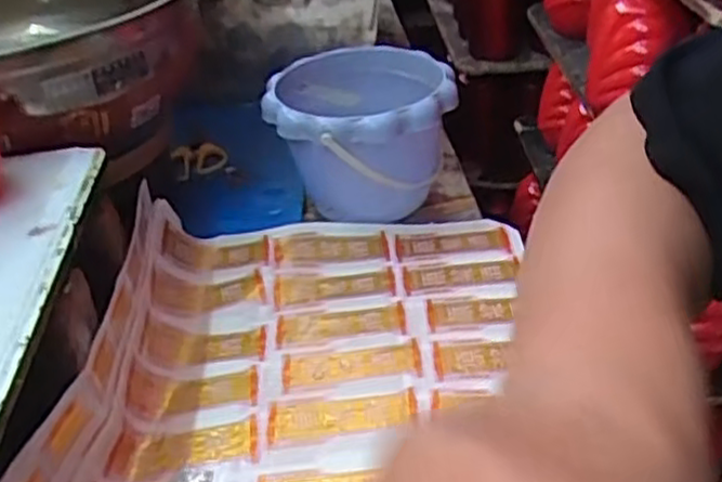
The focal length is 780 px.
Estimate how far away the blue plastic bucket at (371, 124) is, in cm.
71.2
